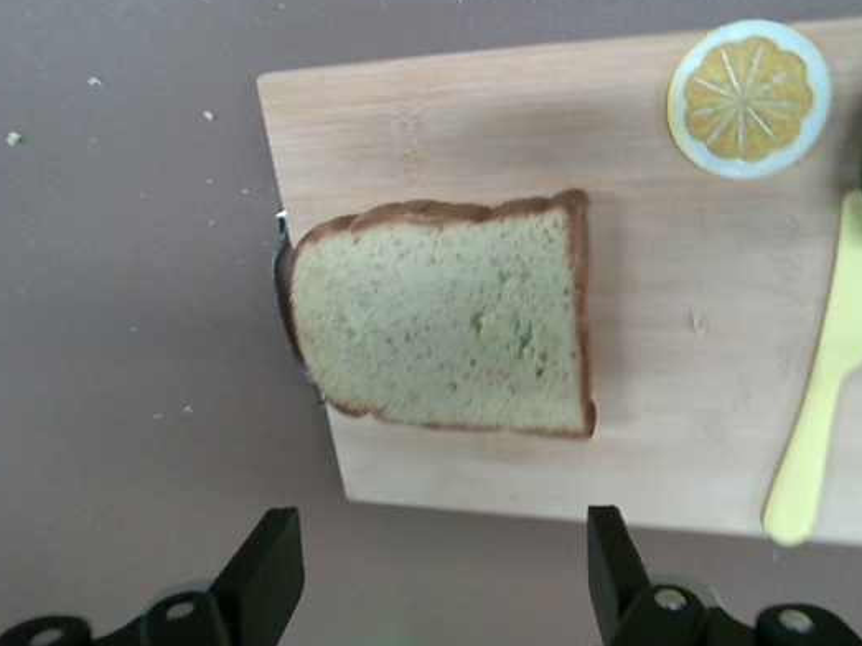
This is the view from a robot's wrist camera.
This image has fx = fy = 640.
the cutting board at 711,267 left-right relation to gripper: Right.
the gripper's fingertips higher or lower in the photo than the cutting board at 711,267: Lower.
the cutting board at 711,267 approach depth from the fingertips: 4.5 inches.
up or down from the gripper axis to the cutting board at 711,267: Up.
